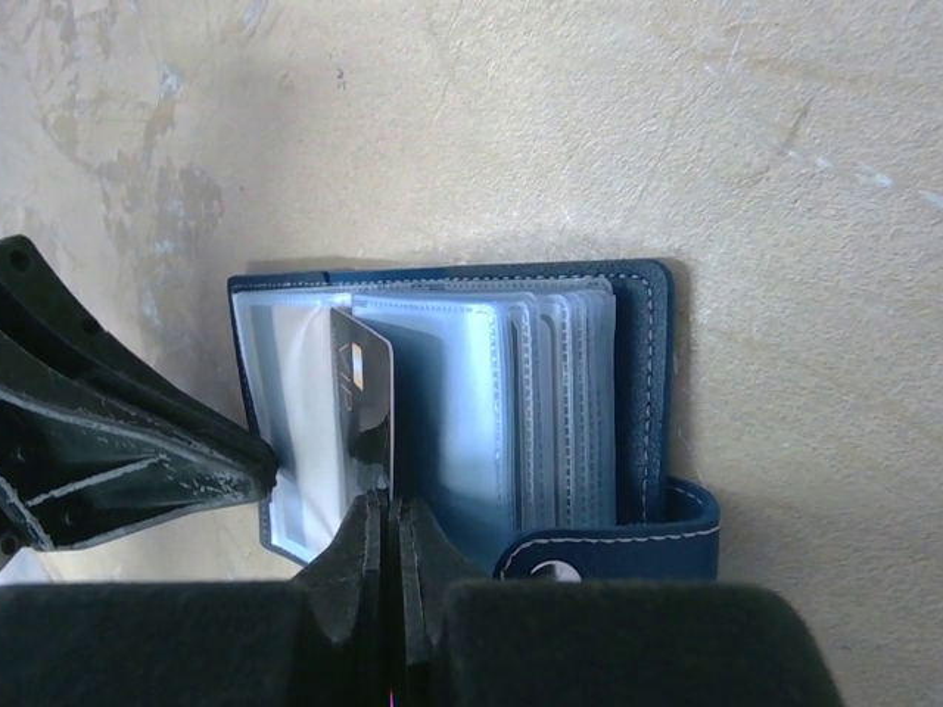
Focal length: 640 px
The distance separating the card holder at pixel (662, 541) from the fingertips is 6 centimetres.
